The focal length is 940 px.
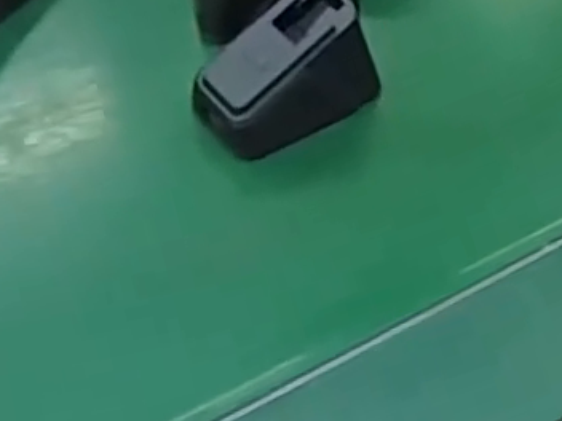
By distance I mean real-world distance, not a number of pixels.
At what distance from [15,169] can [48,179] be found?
1.2 cm

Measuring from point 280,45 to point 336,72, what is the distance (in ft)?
0.076

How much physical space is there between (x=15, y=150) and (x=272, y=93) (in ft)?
0.327

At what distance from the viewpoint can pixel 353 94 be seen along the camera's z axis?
36.6 centimetres

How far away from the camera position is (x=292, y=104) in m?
0.348

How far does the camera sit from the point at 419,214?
1.149 meters

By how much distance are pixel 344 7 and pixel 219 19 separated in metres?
0.060

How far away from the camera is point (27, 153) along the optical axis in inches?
14.11

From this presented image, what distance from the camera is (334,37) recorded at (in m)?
0.347

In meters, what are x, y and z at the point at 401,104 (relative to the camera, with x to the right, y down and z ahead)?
(0.170, -0.150, 1.326)

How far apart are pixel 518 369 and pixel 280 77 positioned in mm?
139

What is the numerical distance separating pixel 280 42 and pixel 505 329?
136 millimetres

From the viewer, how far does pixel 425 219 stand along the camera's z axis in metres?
1.142

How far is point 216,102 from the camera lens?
0.352 m

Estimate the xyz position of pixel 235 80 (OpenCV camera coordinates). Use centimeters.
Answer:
(-1.7, -4.8, 35.0)

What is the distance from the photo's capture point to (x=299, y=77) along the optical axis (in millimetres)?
344

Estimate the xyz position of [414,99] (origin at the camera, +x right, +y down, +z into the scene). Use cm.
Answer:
(18.8, -15.6, 132.1)

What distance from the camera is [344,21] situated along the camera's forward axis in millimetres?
350
